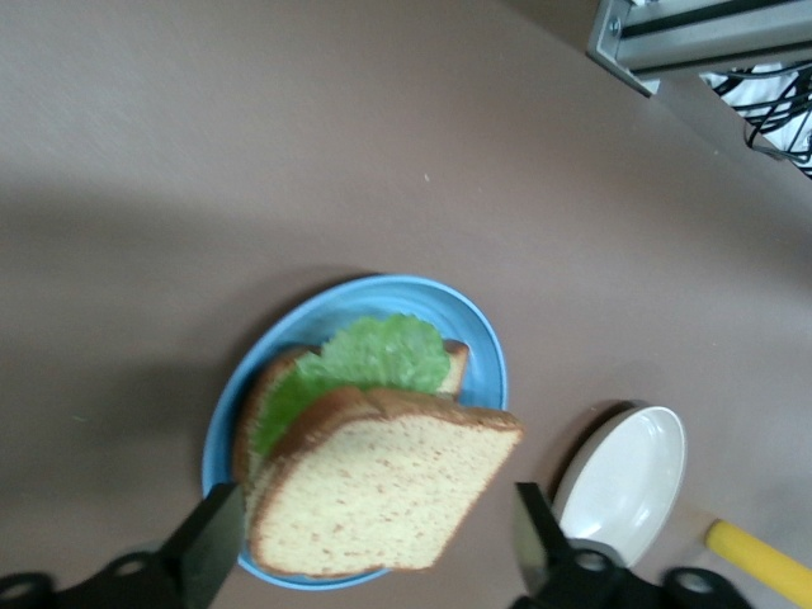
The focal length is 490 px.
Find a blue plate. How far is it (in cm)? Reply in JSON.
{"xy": [382, 294], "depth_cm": 29.0}
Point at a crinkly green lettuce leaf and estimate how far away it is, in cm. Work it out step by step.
Location: (396, 352)
Edge pixels: (266, 403), (442, 338)
Apparent size = √((442 - 266)² + (403 - 338)²) = 188 px
Actual size ≈ 10.7 cm
Depth = focal length × actual size / apparent size = 490 × 10.7 / 188 = 27.9 cm
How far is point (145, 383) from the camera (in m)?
0.239
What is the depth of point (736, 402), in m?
0.638
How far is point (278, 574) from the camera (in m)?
0.235
